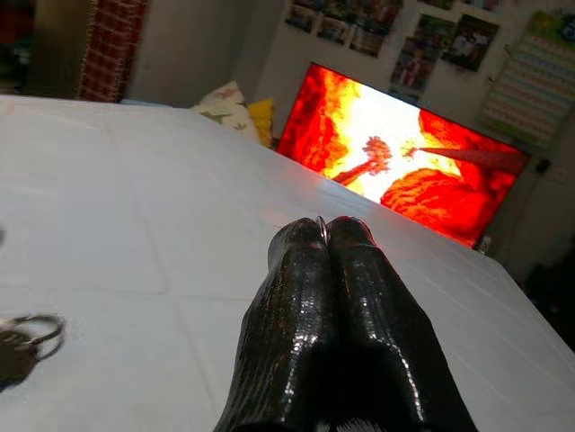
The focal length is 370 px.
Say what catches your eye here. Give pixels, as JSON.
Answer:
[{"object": "glowing screen", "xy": [403, 171]}]

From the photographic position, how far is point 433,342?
0.204 ft

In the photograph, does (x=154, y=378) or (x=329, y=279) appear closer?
(x=329, y=279)

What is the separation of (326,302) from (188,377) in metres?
0.15

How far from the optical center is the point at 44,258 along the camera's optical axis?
0.727ft

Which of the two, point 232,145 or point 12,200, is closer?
point 12,200

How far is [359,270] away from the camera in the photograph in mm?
70

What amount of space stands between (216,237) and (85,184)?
0.13 metres

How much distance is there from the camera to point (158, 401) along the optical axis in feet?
0.55

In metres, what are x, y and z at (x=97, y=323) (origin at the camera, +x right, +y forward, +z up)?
(-0.102, 0.193, -0.059)

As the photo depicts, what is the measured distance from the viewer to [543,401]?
0.30 meters

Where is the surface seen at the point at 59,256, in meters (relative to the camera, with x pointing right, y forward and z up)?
(-0.145, 0.229, -0.028)

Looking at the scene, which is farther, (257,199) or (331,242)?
(257,199)

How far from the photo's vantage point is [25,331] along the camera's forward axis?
0.557ft

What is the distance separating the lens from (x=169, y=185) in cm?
40.2

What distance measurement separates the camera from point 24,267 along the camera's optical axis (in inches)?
8.20

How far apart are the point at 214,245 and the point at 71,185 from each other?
136 mm
